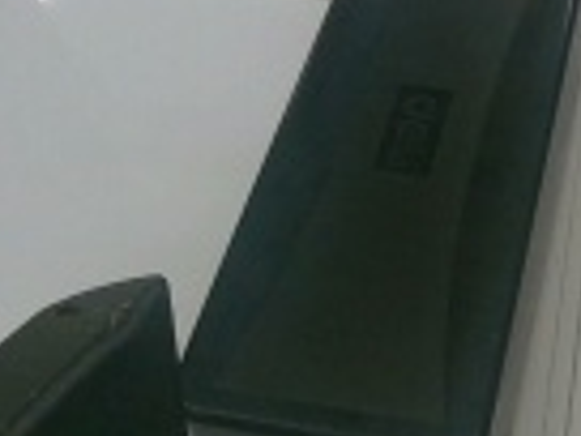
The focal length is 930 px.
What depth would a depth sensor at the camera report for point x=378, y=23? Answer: Around 19.0 centimetres.
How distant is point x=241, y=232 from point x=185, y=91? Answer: Around 7.8 centimetres.
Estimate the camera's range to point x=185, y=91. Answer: Around 23.2 centimetres.
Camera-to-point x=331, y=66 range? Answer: Around 18.5 centimetres.
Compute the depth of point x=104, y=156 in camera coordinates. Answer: Around 22.4 centimetres.
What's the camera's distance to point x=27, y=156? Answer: Around 22.7 centimetres.
